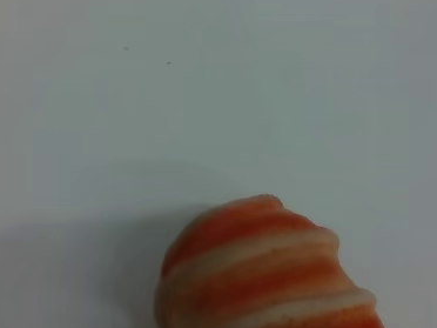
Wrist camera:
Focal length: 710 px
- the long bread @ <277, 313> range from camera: 8 inches.
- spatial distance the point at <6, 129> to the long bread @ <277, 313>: 6 inches.
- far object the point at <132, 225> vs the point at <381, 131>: The point at <381, 131>.
